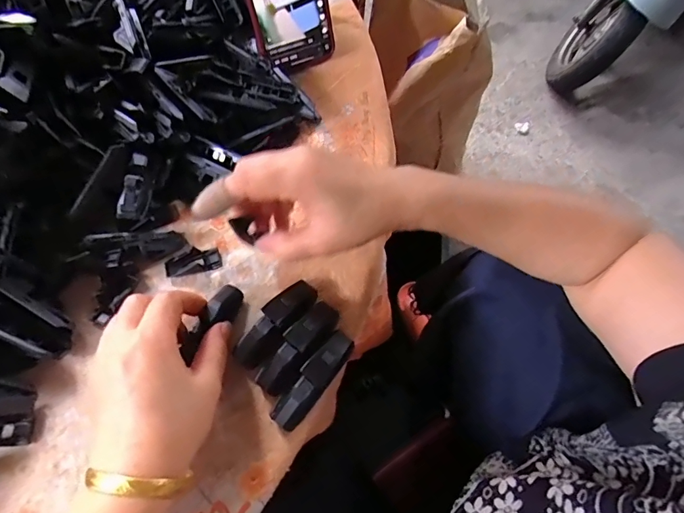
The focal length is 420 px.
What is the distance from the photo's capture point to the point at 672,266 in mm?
307

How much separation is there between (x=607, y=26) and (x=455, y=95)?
1.277 feet

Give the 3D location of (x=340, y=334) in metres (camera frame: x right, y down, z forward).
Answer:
(-0.001, 0.056, 0.301)

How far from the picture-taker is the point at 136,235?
1.042ft

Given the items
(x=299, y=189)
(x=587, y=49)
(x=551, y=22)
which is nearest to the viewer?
(x=299, y=189)

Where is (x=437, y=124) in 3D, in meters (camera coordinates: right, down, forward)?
(0.193, -0.268, 0.845)

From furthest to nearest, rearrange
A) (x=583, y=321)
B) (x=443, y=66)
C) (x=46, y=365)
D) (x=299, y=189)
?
(x=443, y=66) → (x=583, y=321) → (x=46, y=365) → (x=299, y=189)

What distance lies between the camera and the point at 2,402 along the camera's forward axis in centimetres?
26.2

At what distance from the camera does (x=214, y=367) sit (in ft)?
0.864

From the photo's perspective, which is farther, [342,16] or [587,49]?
[587,49]

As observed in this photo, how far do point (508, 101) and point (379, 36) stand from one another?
1.944 ft

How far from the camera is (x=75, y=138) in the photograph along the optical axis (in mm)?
313

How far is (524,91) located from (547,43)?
143 mm

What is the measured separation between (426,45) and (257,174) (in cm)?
59.0

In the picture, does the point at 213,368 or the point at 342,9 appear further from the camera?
the point at 342,9

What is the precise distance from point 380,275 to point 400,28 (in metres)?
0.572

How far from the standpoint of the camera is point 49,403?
0.282 metres

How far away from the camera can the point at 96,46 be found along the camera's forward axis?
33.9 centimetres

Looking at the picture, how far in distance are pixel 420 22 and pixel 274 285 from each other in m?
0.596

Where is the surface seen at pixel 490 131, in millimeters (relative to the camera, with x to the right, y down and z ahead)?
(415, -350, 1169)

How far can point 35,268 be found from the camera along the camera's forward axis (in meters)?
0.298

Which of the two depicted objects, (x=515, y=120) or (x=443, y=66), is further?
(x=515, y=120)

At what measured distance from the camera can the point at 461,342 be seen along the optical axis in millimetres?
435
